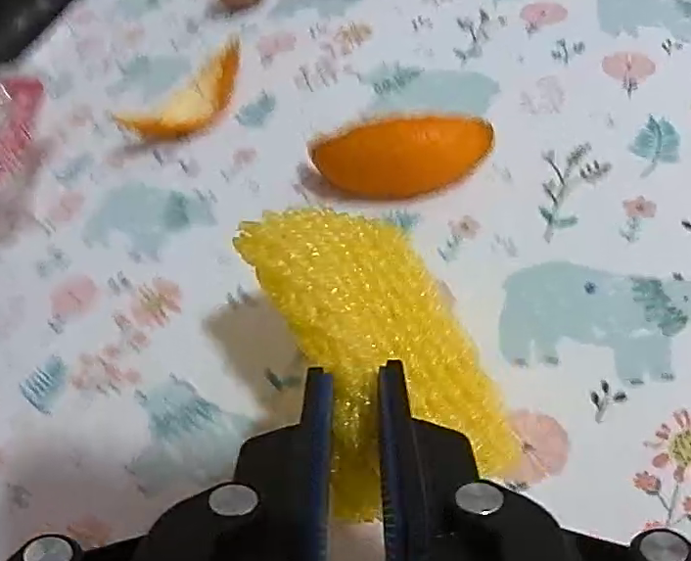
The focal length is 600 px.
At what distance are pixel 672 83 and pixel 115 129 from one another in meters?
0.275

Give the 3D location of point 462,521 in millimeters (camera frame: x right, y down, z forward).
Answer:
(16, 34, 78)

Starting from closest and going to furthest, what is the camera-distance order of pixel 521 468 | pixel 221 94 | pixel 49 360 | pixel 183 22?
pixel 521 468 < pixel 49 360 < pixel 221 94 < pixel 183 22

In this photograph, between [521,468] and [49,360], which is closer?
[521,468]

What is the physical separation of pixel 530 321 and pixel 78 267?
185 mm

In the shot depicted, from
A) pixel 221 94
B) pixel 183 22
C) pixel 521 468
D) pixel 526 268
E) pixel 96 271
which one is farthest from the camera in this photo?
pixel 183 22

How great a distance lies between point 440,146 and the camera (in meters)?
0.200

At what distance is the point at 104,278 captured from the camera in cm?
23.4

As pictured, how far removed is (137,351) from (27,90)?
6.04 inches

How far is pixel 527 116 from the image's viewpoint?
0.223m

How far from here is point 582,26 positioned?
24.6 centimetres

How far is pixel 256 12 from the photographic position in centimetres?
33.5

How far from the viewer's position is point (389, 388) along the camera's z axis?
11.2cm

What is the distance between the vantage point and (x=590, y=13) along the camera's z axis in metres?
0.250

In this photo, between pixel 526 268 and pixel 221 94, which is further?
pixel 221 94

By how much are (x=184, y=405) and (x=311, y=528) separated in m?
0.120

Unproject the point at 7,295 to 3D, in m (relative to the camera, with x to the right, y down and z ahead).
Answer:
(-0.155, 0.010, 0.247)

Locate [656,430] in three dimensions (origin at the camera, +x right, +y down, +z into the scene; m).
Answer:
(0.081, 0.041, 0.140)

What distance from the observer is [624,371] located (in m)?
0.153

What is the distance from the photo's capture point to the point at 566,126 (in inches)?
8.43

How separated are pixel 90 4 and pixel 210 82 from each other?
24.8 centimetres

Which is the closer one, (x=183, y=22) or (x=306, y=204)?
(x=306, y=204)

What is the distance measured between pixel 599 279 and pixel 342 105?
140 millimetres
